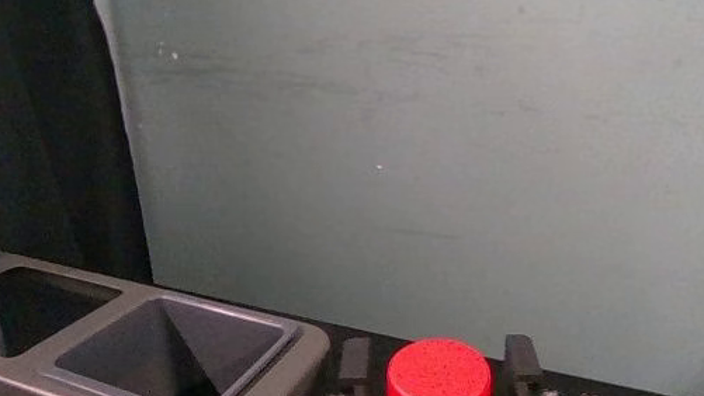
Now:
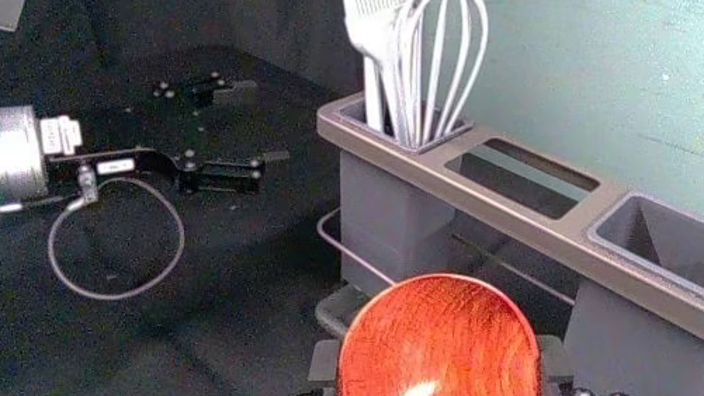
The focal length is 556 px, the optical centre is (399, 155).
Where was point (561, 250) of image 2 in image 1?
out of view
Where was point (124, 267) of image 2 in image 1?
out of view
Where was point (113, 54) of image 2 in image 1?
out of view
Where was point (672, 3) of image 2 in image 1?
[365, 98]
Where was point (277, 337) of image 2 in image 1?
out of view
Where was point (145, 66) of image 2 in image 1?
out of view
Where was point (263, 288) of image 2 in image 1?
out of view
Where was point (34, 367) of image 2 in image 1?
out of view
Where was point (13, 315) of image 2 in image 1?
out of view
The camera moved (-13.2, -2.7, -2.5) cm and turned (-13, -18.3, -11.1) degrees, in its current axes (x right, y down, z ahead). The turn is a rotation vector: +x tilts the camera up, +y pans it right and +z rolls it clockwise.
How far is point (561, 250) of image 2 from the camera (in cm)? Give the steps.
Match in image 1: out of view, so can't triangulate
Estimated depth ≈ 22.6 cm
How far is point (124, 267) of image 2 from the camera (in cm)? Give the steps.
Match in image 1: out of view, so can't triangulate
Estimated depth ≈ 42.1 cm
